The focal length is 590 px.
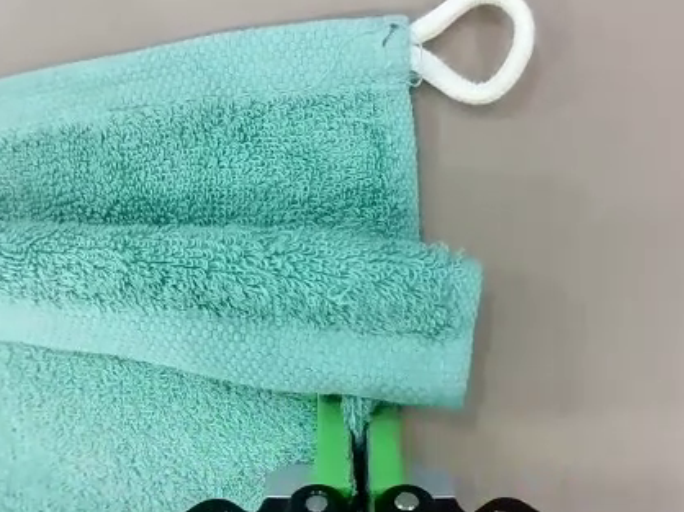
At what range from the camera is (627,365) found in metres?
0.15

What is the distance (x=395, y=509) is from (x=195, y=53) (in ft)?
0.38

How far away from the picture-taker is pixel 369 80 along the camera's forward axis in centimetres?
13.6

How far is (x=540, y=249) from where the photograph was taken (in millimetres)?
143

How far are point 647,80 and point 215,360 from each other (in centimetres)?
12.4

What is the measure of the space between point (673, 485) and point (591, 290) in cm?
7.2

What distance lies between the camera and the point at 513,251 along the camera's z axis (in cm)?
14.4

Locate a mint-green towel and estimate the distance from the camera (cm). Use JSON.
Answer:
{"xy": [133, 267], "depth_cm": 13.0}

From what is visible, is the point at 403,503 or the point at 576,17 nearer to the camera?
the point at 403,503

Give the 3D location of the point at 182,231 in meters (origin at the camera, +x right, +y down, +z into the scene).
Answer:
(-0.037, -0.006, 0.133)

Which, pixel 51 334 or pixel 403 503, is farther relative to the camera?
pixel 51 334

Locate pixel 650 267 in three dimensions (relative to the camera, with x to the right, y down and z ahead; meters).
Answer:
(0.079, 0.003, 0.139)

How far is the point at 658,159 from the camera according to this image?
133 millimetres

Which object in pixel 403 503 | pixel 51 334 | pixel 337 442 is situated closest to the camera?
pixel 403 503

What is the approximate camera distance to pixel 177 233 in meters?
0.13

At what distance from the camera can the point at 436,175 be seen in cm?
14.2

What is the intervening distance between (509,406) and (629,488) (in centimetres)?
4.9

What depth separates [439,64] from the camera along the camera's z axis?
13.3 cm
